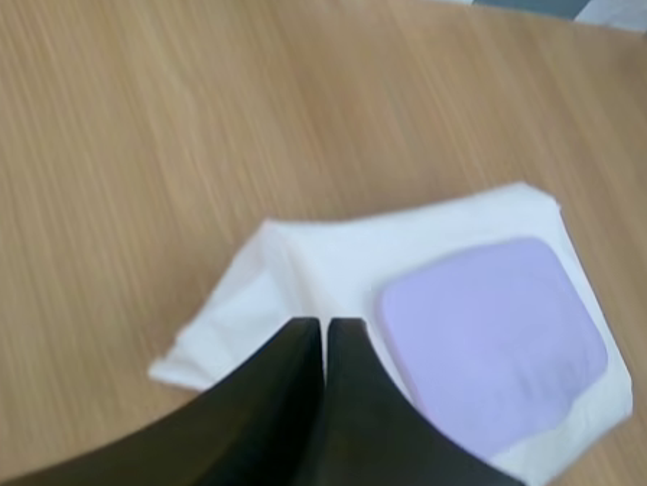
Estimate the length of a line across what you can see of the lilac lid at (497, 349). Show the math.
True size ~ 7.2 cm
Edges: (451, 255), (539, 433)
Size in pixels = sqrt((539 - 451)**2 + (433 - 255)**2) = 199 px
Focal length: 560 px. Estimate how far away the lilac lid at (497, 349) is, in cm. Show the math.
Distance = focal length * true size / size in pixels = 560 * 7.2 / 199 = 20.3 cm
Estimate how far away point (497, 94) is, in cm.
42.5
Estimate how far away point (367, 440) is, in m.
0.07
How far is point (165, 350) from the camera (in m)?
0.22
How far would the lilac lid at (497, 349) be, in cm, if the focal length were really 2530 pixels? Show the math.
Distance = focal length * true size / size in pixels = 2530 * 7.2 / 199 = 91.5 cm
